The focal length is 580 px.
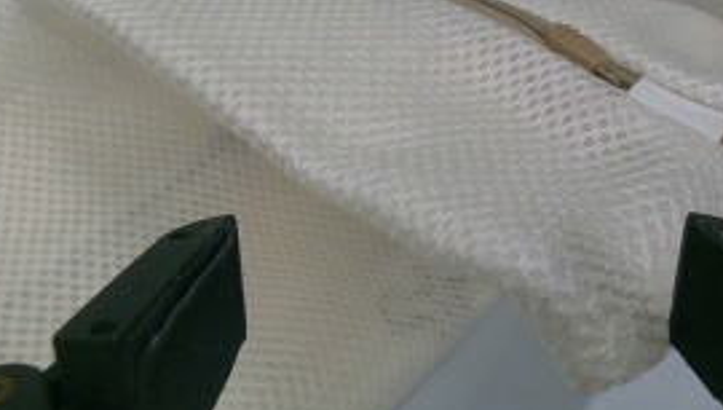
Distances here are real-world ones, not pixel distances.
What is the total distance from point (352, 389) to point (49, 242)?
4.24 inches

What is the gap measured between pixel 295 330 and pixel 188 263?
10.8 cm

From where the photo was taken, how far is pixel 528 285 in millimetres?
112

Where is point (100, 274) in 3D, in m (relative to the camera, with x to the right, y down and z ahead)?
(-0.083, 0.022, 0.190)

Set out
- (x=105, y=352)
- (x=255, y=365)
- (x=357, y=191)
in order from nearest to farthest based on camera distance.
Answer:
(x=105, y=352) → (x=357, y=191) → (x=255, y=365)

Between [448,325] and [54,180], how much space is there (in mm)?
142

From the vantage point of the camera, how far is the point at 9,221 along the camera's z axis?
194 millimetres

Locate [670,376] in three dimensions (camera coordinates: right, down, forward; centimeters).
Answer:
(12.4, 6.9, 22.3)

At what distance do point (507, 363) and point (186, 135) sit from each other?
5.58 inches

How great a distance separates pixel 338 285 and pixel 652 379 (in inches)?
5.15

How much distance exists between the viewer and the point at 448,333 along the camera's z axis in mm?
196

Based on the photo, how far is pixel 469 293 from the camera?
0.659 feet

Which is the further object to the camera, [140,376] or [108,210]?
[108,210]

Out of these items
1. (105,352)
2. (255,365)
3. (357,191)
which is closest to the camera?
(105,352)

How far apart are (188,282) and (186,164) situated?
134 millimetres

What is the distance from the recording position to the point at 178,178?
0.676 feet

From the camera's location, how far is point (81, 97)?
0.698 ft

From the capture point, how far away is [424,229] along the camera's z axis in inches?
4.66

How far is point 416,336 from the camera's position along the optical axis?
0.19m

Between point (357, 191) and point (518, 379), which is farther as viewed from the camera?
point (518, 379)

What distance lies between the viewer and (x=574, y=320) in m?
0.12

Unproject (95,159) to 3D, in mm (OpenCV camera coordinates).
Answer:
(-92, -16, 207)

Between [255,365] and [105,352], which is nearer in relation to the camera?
[105,352]
